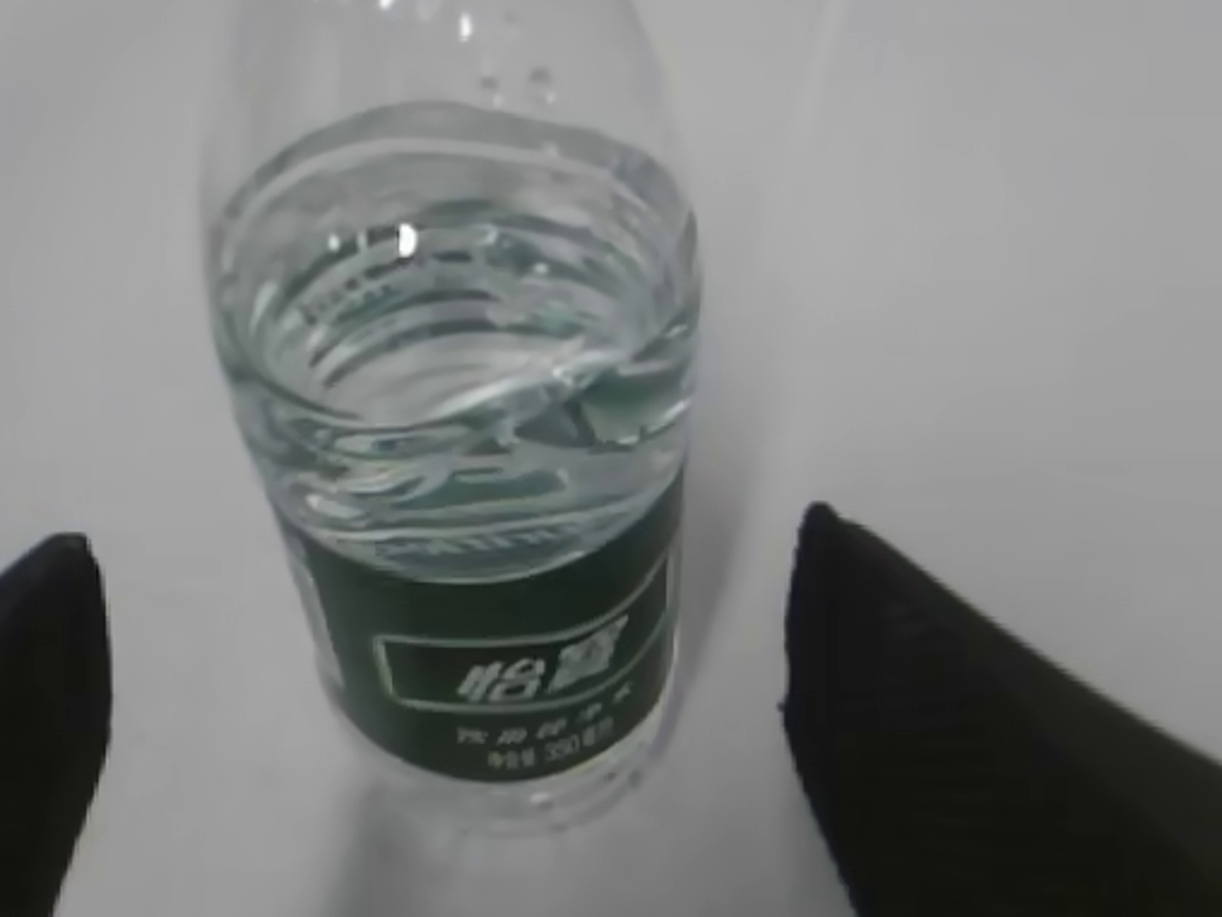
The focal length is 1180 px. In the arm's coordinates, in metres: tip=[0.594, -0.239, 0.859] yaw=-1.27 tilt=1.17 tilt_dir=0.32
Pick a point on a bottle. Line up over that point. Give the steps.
Bottle: pixel (439, 530)
Going straight down, the gripper lands at: (473, 903)
Gap right in the picture ~ -0.001 m
Gap up in the picture ~ 0.013 m
Picture right, in the arm's axes = (cos(yaw), sin(yaw)) = (cos(-1.27), sin(-1.27)) = (0.296, -0.955)
Picture up, in the arm's axes = (-sin(yaw), cos(yaw)) = (0.955, 0.296)
Move = gap right * picture right + gap up * picture up = -0.001 * (0.296, -0.955) + 0.013 * (0.955, 0.296) = (0.012, 0.005) m
New position = tip + move = (0.594, -0.239) + (0.012, 0.005) = (0.606, -0.234) m
Distance to move = sqrt(0.012**2 + 0.005**2) = 0.013 m
Lined up before the move (within 0.02 m)? 0.013 < 0.02, so yes
